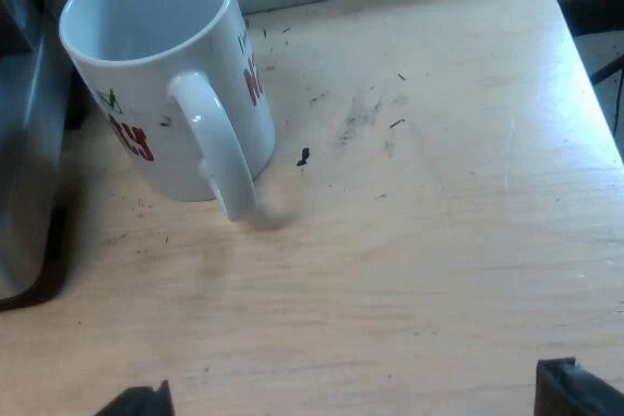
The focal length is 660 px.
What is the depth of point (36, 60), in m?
0.366
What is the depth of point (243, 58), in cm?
31.9
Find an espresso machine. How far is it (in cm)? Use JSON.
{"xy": [10, 164], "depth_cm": 32.5}
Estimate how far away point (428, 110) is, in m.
0.378
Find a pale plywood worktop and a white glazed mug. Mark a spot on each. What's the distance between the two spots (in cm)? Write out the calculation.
Pale plywood worktop: pixel (414, 273), depth ≈ 32.1 cm
White glazed mug: pixel (163, 87), depth ≈ 29.5 cm
Offset across the image ≈ 14.0 cm
Depth offset = 32.1 - 29.5 = 2.6 cm
Total distance = √(offset across the image² + depth offset²) = √(14.0² + 2.6²) = 14.2 cm
